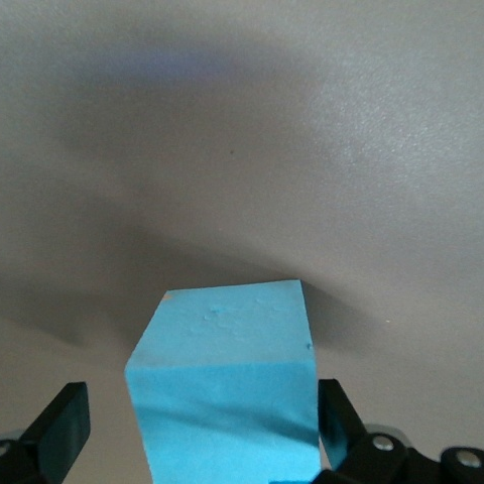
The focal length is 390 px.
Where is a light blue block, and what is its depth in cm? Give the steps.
Pixel: (222, 378)
Edge pixels: (130, 395), (316, 379)
Span in pixels = √((316 - 130)² + (395 - 379)²) = 187 px
Actual span ≈ 6.1 cm
Depth = focal length × actual span / span in pixels = 390 × 6.1 / 187 = 12.7 cm
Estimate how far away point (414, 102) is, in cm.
14.2
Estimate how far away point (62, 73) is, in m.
0.149
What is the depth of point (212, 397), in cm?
12.6
